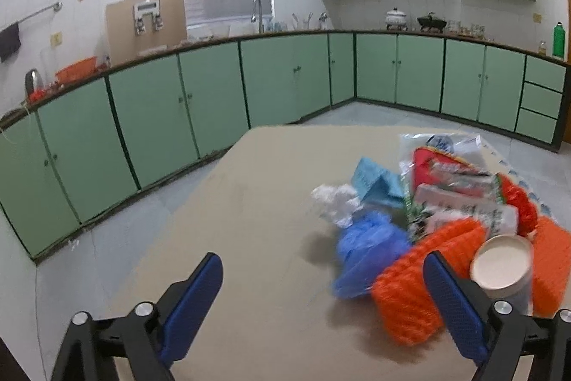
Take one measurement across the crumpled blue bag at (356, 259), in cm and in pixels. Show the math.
Physical size ≈ 7.2 cm
Edges: (332, 286), (391, 221)
Size in pixels = √((391 − 332)² + (286 − 221)²) = 88 px
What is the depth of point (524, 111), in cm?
161.4
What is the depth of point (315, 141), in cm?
52.7
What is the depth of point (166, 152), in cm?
132.6
